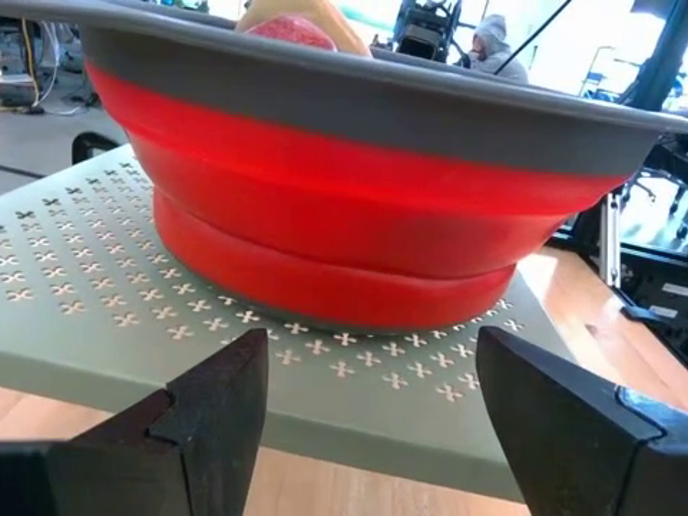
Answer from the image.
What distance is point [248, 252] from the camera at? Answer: 5.0 inches
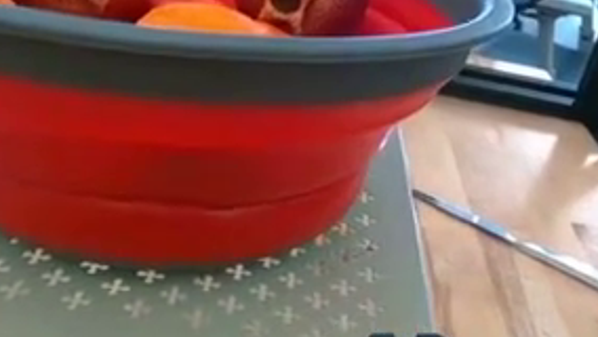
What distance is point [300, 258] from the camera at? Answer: 8.5 inches
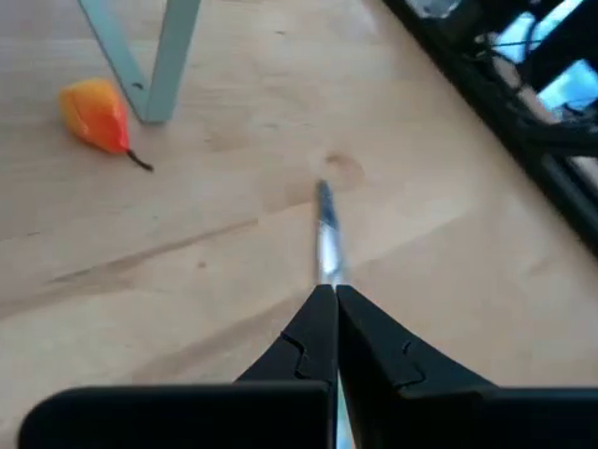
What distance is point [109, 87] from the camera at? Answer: 7.4 inches
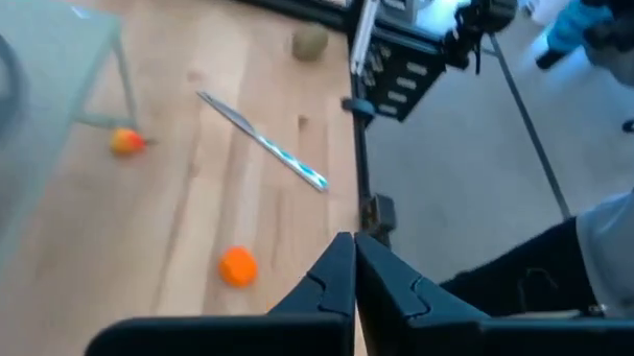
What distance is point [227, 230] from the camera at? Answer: 15.6 inches
